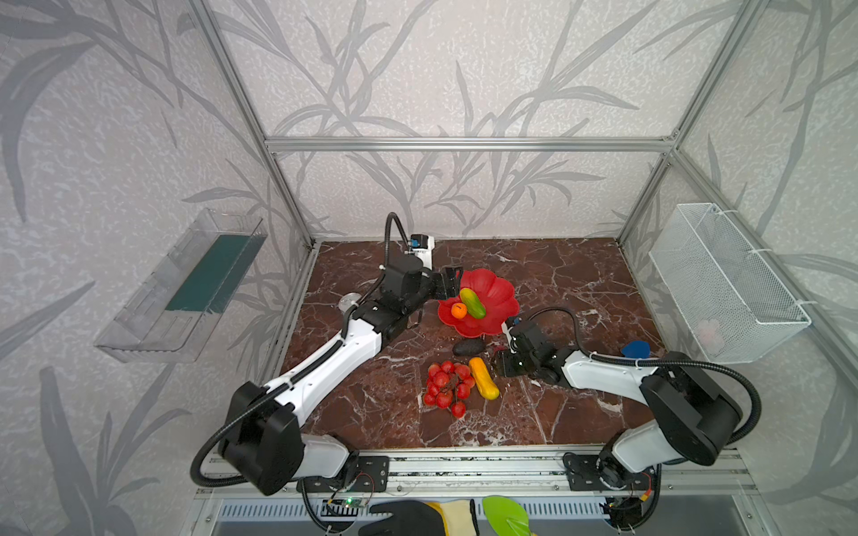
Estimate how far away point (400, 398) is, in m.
0.871
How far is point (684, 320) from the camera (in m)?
0.796
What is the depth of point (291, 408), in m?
0.420
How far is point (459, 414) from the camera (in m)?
0.820
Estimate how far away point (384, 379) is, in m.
0.901
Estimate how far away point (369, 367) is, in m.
0.924
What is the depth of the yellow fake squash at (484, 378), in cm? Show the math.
Real span ≈ 12.2 cm
Endpoints: (473, 357), (494, 399)
Span in the image = sqrt((494 - 473)^2 + (399 - 357)^2) = 47 px
Focal length ≈ 330 px
Distance from the camera = focal length * real span / span in the image = 330 * 12.2 / 47 = 85.7 cm
